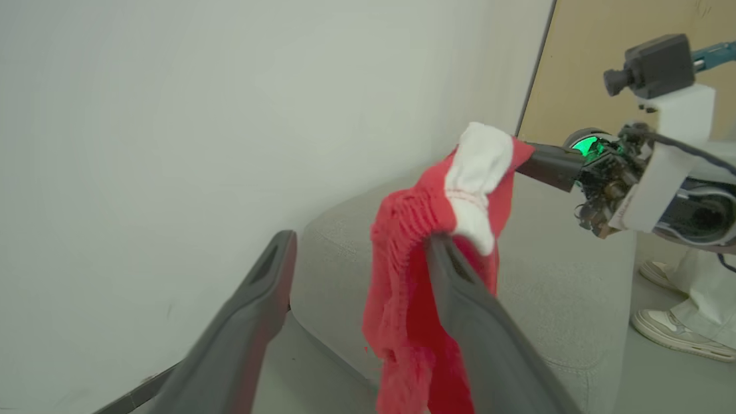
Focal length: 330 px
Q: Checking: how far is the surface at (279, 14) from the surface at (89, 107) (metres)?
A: Estimated: 0.308 metres.
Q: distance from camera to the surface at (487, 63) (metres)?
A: The camera is 1.238 metres from the surface at (487, 63).
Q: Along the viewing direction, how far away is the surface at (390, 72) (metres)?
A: 0.792 metres or so.
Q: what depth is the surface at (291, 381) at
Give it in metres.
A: Roughly 0.674 metres from the viewpoint.
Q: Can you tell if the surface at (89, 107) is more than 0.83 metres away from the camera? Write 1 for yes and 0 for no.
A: 0
